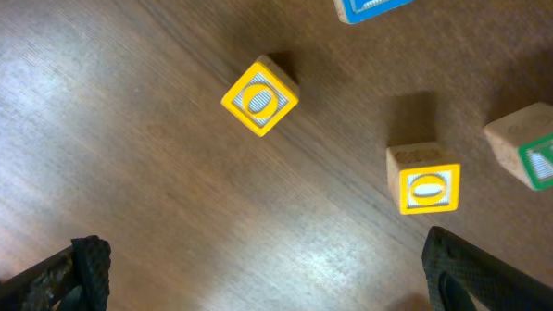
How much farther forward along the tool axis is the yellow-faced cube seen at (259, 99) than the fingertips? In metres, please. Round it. 0.08 m
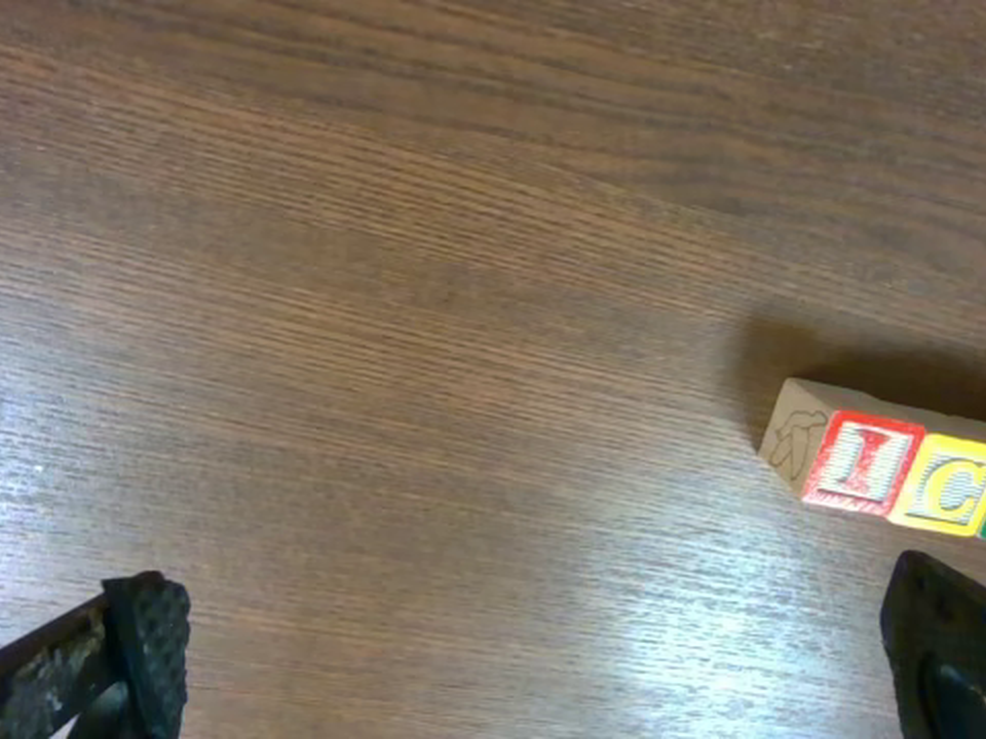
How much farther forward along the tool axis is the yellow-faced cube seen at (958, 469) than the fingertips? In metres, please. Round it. 0.09 m
